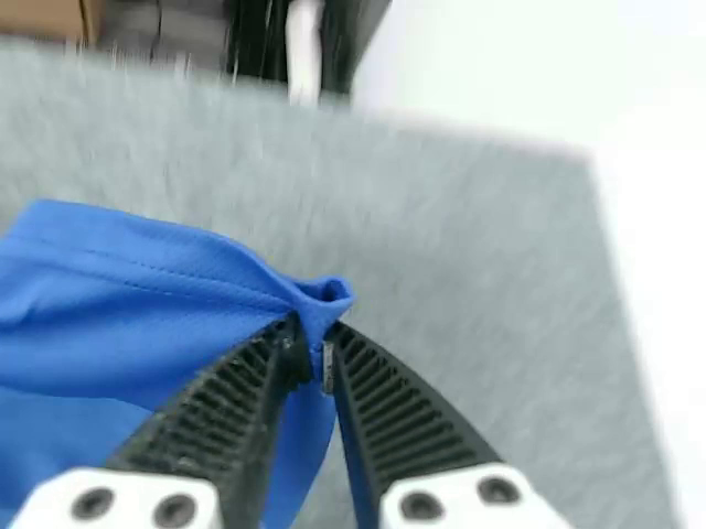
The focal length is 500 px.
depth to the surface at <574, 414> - 38.5 cm
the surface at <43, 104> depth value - 34.6 cm
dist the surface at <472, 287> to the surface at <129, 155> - 27.3 cm
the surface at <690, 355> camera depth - 41.4 cm
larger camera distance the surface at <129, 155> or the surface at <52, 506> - the surface at <129, 155>
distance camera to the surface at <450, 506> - 7.3 cm
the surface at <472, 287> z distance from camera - 40.0 cm
